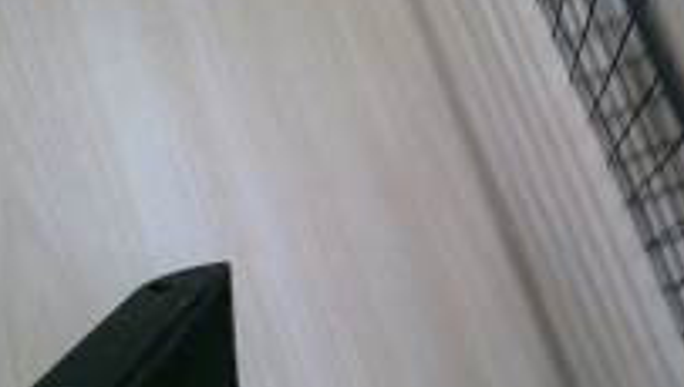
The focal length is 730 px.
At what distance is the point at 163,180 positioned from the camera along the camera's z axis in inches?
9.08

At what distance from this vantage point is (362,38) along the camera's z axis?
0.750 feet

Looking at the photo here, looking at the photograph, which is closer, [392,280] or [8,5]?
[392,280]

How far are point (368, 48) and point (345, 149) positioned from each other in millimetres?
32

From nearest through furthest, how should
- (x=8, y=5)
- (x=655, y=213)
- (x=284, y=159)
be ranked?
(x=655, y=213) → (x=284, y=159) → (x=8, y=5)

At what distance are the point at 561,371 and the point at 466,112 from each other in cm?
8.0

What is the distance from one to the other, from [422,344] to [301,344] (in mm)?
35

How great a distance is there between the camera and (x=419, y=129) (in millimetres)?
219

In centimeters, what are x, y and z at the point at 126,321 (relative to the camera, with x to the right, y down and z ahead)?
(-2.4, 1.4, 8.4)

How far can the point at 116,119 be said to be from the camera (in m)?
0.238

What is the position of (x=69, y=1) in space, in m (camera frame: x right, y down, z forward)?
(-0.086, -0.061, 0.250)

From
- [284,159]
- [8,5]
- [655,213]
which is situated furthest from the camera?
[8,5]

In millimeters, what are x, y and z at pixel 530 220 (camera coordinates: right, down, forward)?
(55, 8, 207)

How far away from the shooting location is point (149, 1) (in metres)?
0.245

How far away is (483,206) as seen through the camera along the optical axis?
210 mm

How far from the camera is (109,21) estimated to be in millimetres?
246

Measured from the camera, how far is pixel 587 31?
213 millimetres

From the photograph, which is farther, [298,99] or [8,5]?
[8,5]

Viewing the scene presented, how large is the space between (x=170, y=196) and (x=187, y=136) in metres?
0.019

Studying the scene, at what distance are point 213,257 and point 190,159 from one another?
0.103ft

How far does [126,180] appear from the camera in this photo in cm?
23.3

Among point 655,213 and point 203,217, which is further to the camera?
point 203,217
